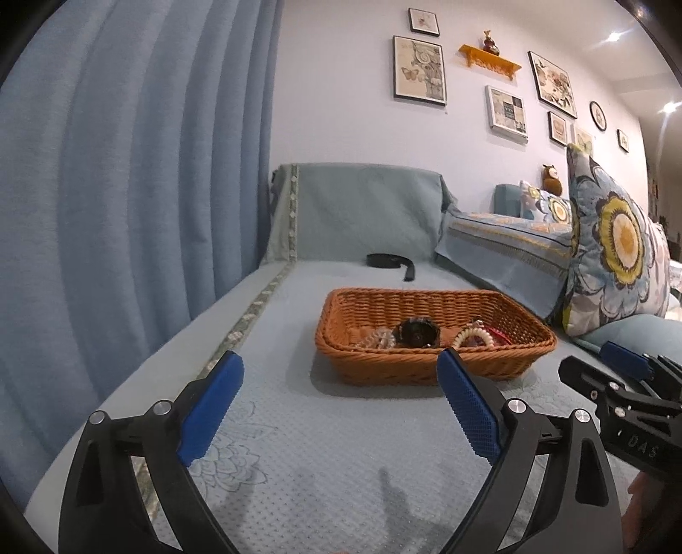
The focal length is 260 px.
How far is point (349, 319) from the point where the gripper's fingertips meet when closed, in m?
0.274

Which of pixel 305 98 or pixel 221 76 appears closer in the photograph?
pixel 221 76

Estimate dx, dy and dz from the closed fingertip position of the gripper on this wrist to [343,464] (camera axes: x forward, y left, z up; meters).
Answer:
(0.043, -0.002, -0.111)

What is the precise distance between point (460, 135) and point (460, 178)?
0.258 m

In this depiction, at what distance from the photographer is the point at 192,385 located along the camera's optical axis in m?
0.079

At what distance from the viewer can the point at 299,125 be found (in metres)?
1.165

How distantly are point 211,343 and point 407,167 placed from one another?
112.2 centimetres

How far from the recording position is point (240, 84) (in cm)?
64.1

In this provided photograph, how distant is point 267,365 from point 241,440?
0.127 metres

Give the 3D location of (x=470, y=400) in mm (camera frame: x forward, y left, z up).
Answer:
(77, -46, -42)

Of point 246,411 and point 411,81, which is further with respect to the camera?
point 411,81

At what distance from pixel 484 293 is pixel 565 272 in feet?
0.817

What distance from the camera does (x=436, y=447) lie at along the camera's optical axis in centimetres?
18.4

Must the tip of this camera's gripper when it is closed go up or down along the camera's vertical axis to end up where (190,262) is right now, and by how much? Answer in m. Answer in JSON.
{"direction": "up", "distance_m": 0.086}

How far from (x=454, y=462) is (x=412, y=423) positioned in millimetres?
60

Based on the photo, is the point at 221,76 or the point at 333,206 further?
the point at 333,206

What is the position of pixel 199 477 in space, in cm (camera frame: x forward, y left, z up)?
(14.2, 11.3, -15.6)

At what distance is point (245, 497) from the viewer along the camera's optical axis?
134 millimetres

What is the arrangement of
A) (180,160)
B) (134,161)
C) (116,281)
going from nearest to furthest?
1. (116,281)
2. (134,161)
3. (180,160)

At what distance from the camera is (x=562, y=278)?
0.418 m

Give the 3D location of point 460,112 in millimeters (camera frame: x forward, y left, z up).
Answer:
(1147, -676, 964)

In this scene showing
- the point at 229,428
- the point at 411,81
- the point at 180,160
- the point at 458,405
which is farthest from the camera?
the point at 411,81

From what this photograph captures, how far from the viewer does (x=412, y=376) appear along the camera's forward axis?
26.1cm

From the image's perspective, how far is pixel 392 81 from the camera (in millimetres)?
1101

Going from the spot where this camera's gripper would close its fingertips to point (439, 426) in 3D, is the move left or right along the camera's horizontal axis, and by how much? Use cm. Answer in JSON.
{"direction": "right", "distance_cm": 9.3}

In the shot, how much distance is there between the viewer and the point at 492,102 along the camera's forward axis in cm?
110.1

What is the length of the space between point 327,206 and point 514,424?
1120mm
